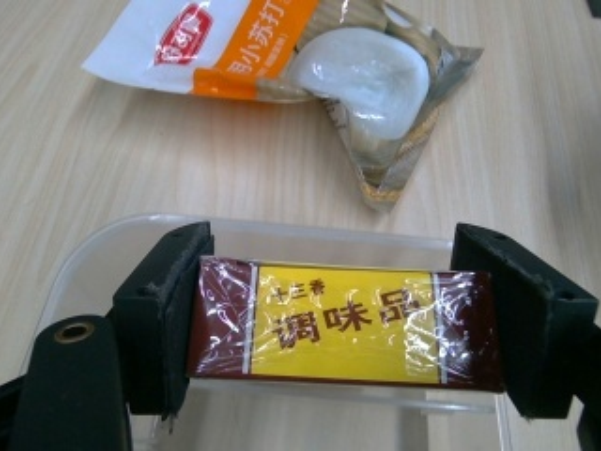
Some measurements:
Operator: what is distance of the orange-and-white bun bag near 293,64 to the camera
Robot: Approx. 24.7 centimeters
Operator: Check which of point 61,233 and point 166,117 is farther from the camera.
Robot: Point 166,117
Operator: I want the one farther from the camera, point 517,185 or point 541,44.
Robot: Point 541,44
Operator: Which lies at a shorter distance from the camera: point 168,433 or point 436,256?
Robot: Point 168,433
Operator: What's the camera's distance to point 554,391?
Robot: Approx. 6.8 centimeters
